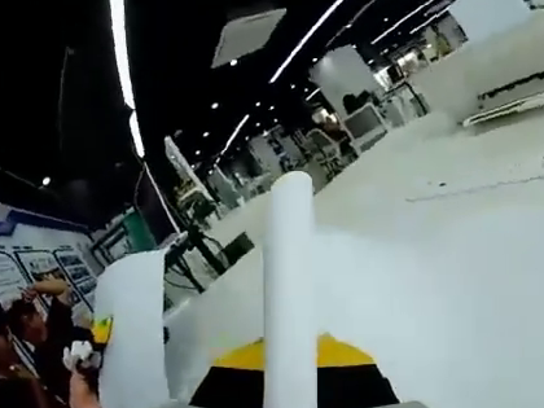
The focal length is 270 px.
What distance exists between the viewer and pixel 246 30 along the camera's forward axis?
111.56 inches

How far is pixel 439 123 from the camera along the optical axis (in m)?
0.61

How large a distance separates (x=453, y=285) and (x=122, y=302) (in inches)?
17.43

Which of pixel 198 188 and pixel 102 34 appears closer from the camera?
pixel 102 34

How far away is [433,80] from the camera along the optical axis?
45.0 centimetres

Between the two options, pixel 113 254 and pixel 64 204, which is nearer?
pixel 64 204

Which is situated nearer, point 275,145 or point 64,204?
point 64,204

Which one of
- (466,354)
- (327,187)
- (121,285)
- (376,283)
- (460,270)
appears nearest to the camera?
(466,354)

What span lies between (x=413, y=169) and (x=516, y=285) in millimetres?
369

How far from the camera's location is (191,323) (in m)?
0.50

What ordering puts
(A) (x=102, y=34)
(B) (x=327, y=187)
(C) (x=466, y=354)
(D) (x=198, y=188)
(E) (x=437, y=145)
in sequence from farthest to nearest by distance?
(D) (x=198, y=188)
(A) (x=102, y=34)
(B) (x=327, y=187)
(E) (x=437, y=145)
(C) (x=466, y=354)

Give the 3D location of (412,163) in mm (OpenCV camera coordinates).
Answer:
(275, -82, 484)

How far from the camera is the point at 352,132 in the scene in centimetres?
291.8

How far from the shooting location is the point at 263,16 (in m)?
2.71

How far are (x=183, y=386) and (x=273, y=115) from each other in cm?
540.9

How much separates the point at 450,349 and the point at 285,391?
0.12 metres

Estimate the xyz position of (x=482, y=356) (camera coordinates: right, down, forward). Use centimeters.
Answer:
(11.8, 8.6, 10.2)

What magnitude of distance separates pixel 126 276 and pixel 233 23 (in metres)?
3.04

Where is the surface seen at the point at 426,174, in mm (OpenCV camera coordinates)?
(251, -51, 393)

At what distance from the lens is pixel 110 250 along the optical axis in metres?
4.82

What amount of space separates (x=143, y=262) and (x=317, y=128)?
11.169 feet

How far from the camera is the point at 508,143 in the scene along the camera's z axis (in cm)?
27.1

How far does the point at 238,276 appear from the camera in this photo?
0.58 metres
